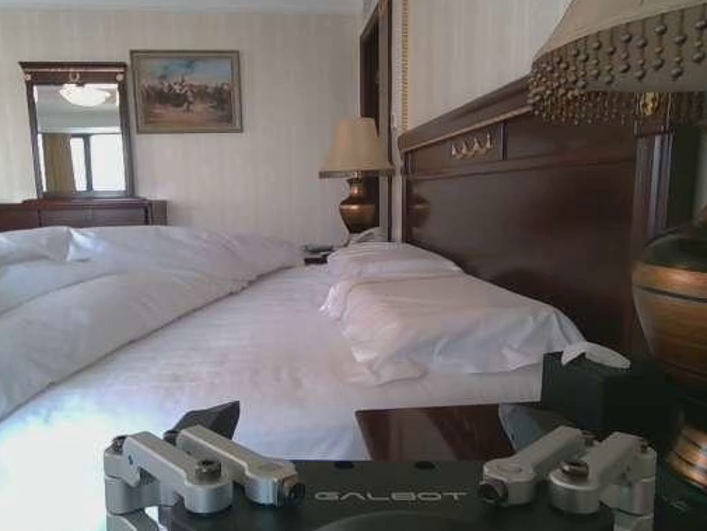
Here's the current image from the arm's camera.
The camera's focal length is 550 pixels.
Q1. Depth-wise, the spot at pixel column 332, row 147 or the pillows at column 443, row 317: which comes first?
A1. The pillows at column 443, row 317 is in front.

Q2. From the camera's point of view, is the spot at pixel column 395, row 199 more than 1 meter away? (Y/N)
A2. Y.

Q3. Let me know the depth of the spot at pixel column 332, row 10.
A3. 4.19 meters or so.

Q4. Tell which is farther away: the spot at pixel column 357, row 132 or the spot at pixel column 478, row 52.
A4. The spot at pixel column 357, row 132 is further.

